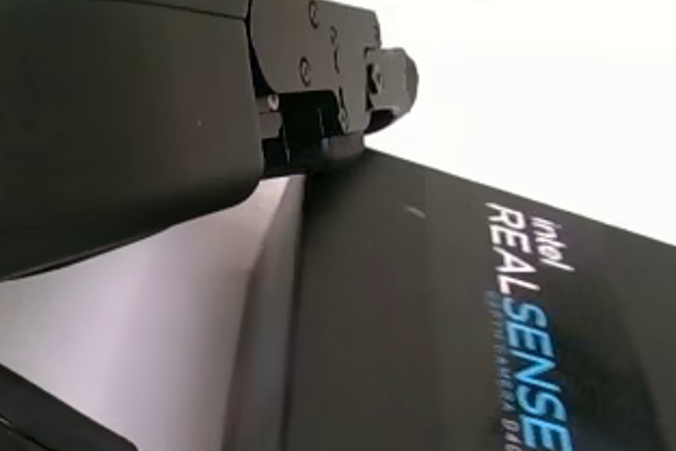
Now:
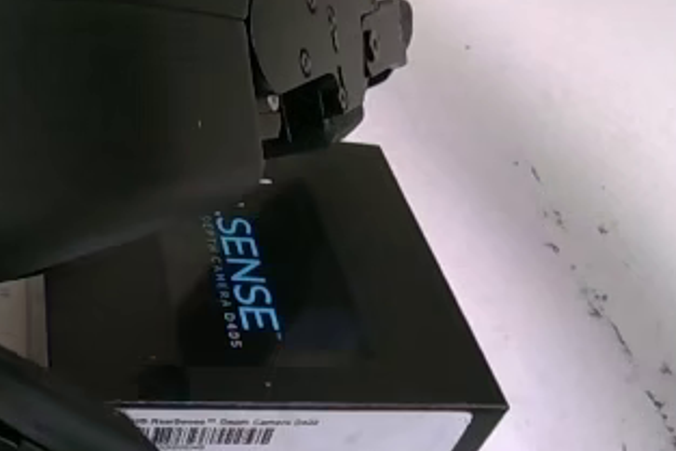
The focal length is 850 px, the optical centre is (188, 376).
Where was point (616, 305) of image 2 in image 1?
out of view
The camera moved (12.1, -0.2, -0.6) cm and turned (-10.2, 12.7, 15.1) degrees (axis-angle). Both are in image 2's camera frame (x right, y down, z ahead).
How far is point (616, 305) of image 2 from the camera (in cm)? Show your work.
Same point in image 1: out of view, so can't triangulate
Depth by eye ≈ 23.5 cm
